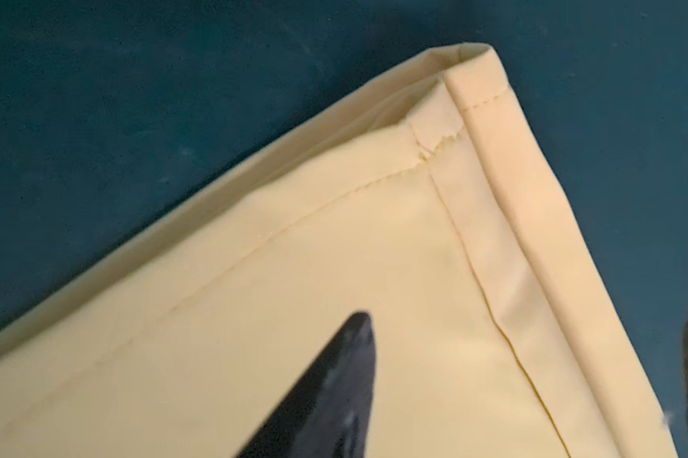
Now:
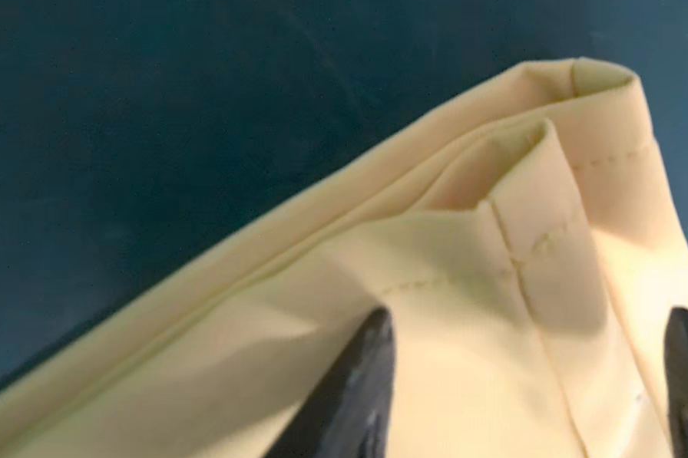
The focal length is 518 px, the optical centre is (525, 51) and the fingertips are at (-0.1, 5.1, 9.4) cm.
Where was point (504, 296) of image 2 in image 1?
[420, 182]
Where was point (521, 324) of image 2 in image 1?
[433, 202]
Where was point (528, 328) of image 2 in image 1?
[438, 205]
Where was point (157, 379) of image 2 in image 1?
[207, 240]
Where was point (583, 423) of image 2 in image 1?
[480, 273]
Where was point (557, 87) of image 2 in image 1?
[450, 61]
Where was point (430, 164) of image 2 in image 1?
[372, 111]
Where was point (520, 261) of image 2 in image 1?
[429, 161]
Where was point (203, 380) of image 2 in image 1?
[237, 241]
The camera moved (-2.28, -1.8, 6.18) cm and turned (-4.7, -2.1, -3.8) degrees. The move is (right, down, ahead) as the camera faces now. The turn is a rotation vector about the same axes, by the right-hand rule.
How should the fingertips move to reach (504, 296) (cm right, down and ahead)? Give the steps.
Same point in image 1: (420, 182)
Lens distortion: small
With the camera's turn undone = (420, 182) rotated by (4.7, 2.1, 3.8) degrees = (434, 130)
Disparity in y = 130 − 296 = -166 px
Pixels from centre = 130 − 51 = 79 px
Depth = (focal length × move down − pixels from centre × move ahead) / disparity = (518 × (-1.8) − 79 × 6.18) / (-166) = (-932.4 − 488.22) / (-166) = -1420.62 / (-166) = 8.6 cm
Right of the camera ≈ -0.4 cm
Down from the camera ≈ 3.8 cm
From the fingertips = (right, down, depth) − fingertips = (-0.4, 3.8, 8.6) − (-0.1, 5.1, 9.4) = (-0.3, -1.3, -0.8) cm
Between the fingers? maybe
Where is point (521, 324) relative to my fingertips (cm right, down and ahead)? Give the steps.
Same point in image 1: (433, 202)
Lens distortion: small
With the camera's turn undone = (433, 202) rotated by (4.7, 2.1, 3.8) degrees = (446, 151)
Disparity in y = 151 − 324 = -173 px
Pixels from centre = 151 − 51 = 100 px
Depth = (focal length × move down − pixels from centre × move ahead) / disparity = (518 × (-1.8) − 100 × 6.18) / (-173) = (-932.4 − 618) / (-173) = -1550.4 / (-173) = 9.0 cm
Right of the camera ≈ -0.1 cm
Down from the camera ≈ 4.4 cm
From the fingertips = (right, down, depth) − fingertips = (-0.1, 4.4, 9.0) − (-0.1, 5.1, 9.4) = (0.0, -0.7, -0.4) cm
Between the fingers? yes
